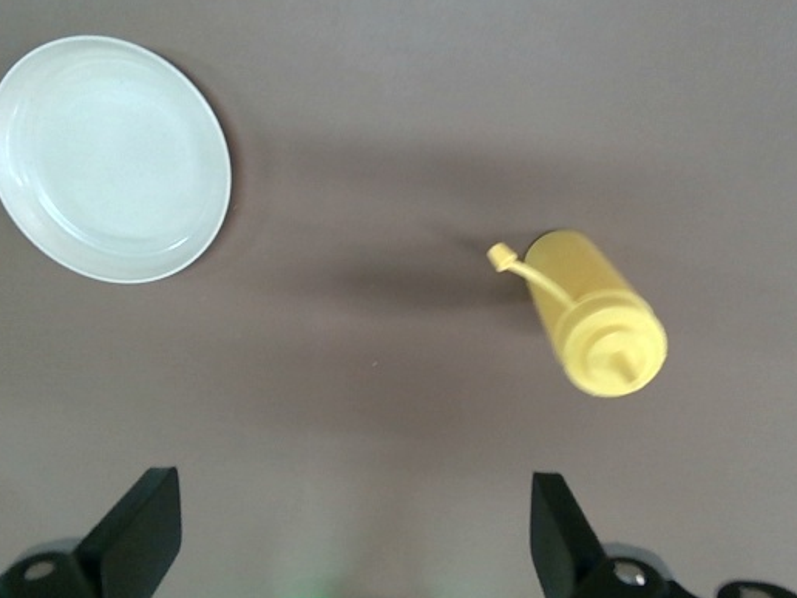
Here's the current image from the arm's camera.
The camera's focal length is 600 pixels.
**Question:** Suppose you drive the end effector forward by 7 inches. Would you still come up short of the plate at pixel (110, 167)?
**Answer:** Yes.

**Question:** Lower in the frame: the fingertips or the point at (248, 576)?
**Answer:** The point at (248, 576) is lower in the frame.

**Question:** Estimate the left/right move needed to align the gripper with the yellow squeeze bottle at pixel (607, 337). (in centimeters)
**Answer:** Close to 13.4 centimeters to the right.

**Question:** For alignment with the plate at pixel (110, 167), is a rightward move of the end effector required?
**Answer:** No.

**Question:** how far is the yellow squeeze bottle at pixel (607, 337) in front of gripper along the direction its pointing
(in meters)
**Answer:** 0.187 meters from the fingertips.

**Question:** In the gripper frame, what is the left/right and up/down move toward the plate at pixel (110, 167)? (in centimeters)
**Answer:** Shift 22.9 centimeters to the left and 10.3 centimeters up.

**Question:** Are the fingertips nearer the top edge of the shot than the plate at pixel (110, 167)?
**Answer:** No.

